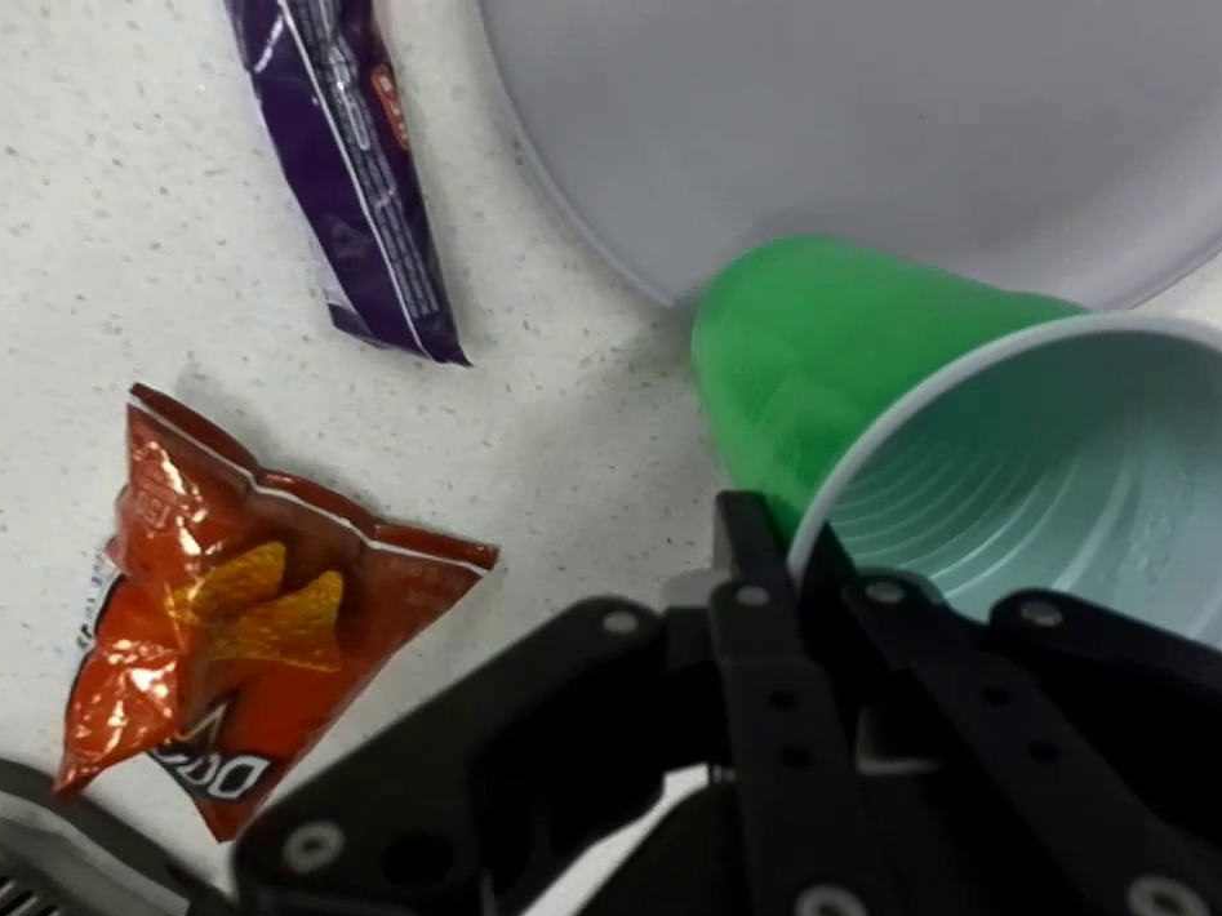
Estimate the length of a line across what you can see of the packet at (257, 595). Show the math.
Actual span ≈ 10.6 cm
Edge pixels: (174, 776), (310, 482)
Apparent span = √((310 − 174)² + (776 − 482)²) = 324 px
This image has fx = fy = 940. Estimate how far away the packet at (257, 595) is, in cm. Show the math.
Depth = focal length × actual span / apparent span = 940 × 10.6 / 324 = 30.8 cm
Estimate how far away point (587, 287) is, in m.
0.30
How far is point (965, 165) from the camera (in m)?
0.28
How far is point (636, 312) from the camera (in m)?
0.30
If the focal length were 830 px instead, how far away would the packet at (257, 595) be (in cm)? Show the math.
Depth = focal length × actual span / apparent span = 830 × 10.6 / 324 = 27.2 cm
